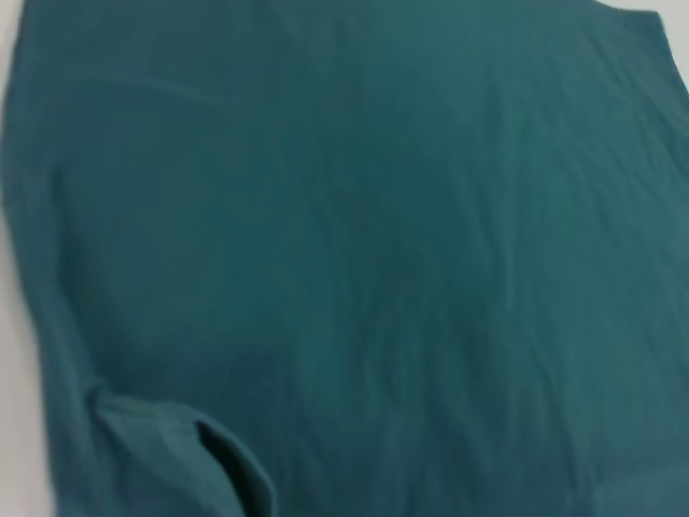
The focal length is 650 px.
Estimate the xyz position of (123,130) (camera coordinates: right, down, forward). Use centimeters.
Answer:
(-10.1, -6.2, 31.1)

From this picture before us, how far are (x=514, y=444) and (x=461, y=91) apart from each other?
236mm

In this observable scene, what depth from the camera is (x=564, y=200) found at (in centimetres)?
41.9

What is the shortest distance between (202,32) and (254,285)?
16.0 centimetres

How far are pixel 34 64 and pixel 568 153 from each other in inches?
12.96

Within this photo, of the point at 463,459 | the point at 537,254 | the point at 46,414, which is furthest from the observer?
the point at 537,254

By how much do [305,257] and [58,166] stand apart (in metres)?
0.116

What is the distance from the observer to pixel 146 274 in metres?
0.277

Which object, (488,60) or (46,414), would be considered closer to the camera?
(46,414)

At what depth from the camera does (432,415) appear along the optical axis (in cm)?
29.8

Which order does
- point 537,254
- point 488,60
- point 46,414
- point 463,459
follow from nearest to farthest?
point 46,414
point 463,459
point 537,254
point 488,60

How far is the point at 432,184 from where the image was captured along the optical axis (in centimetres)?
37.9

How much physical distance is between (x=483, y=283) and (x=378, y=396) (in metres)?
0.100

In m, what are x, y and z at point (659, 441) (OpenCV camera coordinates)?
(0.167, 0.093, 0.343)

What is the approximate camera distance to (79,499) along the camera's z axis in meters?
0.226

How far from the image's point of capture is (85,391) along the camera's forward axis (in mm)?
241

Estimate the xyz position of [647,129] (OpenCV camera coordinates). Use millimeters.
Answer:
(234, -100, 499)

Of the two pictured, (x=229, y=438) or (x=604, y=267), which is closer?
(x=229, y=438)

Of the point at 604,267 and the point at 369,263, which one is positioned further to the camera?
the point at 604,267

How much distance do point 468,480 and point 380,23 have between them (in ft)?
0.977

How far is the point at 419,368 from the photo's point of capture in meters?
0.309

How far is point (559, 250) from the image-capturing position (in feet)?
1.286

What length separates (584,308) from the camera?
374 mm
